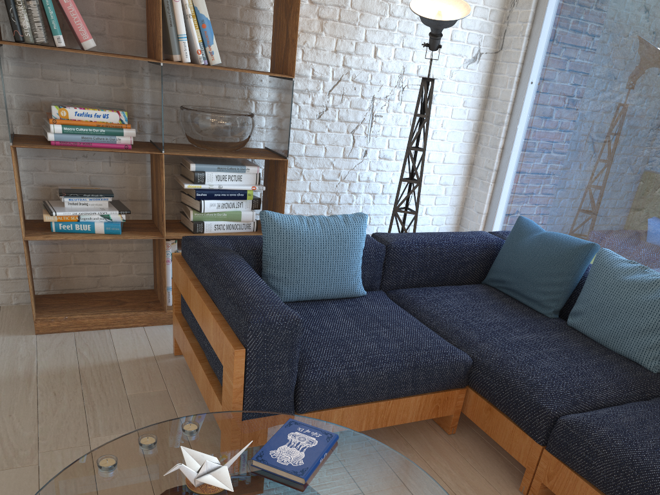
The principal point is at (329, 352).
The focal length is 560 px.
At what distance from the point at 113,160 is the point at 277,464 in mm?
2307

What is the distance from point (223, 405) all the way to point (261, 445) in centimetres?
48

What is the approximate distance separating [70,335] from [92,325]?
0.12 meters

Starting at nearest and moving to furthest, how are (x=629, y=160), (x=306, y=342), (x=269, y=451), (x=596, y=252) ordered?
(x=269, y=451), (x=306, y=342), (x=596, y=252), (x=629, y=160)

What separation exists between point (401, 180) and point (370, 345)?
1615 millimetres

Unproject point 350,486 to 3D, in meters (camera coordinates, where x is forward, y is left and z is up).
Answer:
(1.48, -0.06, -0.35)

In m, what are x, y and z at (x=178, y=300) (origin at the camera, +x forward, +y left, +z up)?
(2.73, 0.73, 0.25)

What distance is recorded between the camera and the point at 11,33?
263 cm

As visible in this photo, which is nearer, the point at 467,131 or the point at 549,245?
the point at 549,245

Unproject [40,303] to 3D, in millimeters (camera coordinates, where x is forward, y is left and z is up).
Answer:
(3047, 1571, 266)

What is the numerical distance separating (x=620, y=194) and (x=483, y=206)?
3.34 feet

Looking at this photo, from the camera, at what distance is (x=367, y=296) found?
2739 mm

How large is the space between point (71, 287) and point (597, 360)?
281cm

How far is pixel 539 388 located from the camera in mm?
2116

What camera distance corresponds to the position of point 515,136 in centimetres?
371

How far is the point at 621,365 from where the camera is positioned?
7.68 ft

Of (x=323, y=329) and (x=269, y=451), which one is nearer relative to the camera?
(x=269, y=451)

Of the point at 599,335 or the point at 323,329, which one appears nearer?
the point at 323,329

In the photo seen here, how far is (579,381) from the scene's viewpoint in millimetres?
2171

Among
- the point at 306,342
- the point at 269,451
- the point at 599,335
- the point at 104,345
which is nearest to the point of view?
the point at 269,451

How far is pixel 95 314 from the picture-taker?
2996 millimetres

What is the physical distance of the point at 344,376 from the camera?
6.86 feet

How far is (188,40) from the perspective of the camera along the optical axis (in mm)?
2747
